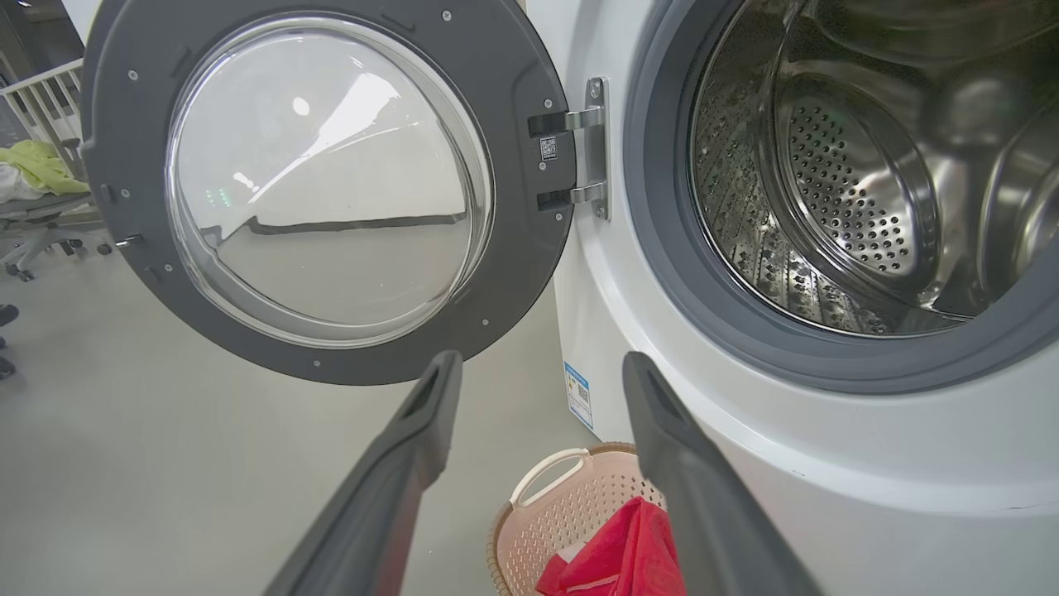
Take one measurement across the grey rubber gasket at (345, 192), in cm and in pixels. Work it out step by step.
Real size ≈ 39.6 cm
Opposite edges: (94, 192), (548, 192)
Apparent size = 548 − 94 = 454 px
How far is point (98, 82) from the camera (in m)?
0.296
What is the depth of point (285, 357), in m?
0.434
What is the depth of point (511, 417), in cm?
68.9
